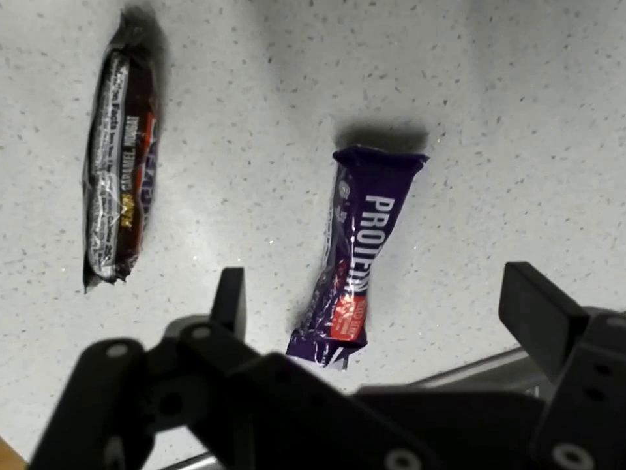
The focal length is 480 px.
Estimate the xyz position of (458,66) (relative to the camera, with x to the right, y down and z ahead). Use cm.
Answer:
(7.2, -8.4, 24.3)

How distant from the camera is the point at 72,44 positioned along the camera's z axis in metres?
0.212

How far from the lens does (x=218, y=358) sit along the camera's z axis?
0.104 meters

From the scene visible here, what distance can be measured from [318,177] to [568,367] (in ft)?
0.586

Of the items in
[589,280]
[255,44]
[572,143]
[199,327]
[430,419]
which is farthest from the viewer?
[589,280]

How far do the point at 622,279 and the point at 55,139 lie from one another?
0.353 meters

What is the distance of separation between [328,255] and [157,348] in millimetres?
165

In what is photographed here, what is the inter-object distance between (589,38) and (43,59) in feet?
0.863

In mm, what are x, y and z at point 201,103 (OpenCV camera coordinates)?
(-55, -65, 233)

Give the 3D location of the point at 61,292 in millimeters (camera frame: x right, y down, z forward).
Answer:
(-148, 34, 273)

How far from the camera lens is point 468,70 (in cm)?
24.4

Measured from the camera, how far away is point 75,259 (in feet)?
0.867

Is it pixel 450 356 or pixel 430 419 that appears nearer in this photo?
pixel 430 419

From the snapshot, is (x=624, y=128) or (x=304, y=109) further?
(x=624, y=128)

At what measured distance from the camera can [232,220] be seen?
26.6 cm

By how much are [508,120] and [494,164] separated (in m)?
0.024

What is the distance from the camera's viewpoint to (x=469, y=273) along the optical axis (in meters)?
0.307

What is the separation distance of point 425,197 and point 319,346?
0.359 feet

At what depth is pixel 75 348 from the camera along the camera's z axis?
0.293m

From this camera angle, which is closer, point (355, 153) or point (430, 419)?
point (430, 419)

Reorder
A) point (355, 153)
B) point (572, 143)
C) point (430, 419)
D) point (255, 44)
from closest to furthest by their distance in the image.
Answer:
point (430, 419) < point (255, 44) < point (355, 153) < point (572, 143)

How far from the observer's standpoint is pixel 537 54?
24.6cm

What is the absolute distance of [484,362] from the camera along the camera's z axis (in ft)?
1.138
